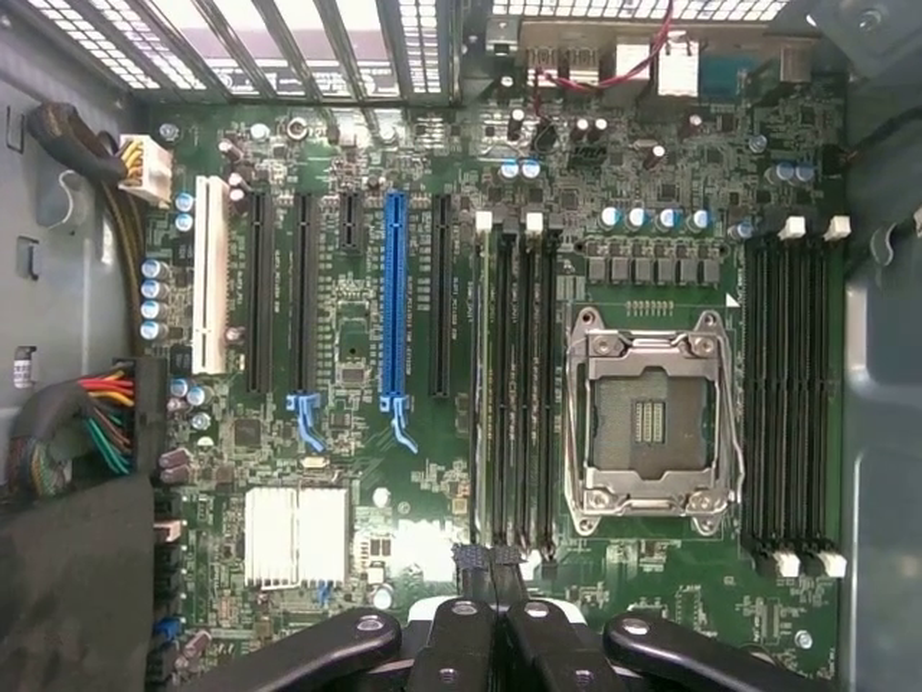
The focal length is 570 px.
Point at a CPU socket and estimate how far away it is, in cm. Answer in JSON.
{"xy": [651, 446], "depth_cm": 25.6}
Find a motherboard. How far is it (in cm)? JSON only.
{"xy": [507, 320], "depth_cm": 25.8}
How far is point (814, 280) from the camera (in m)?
0.256
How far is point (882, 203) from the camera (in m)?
0.240
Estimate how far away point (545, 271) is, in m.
0.257
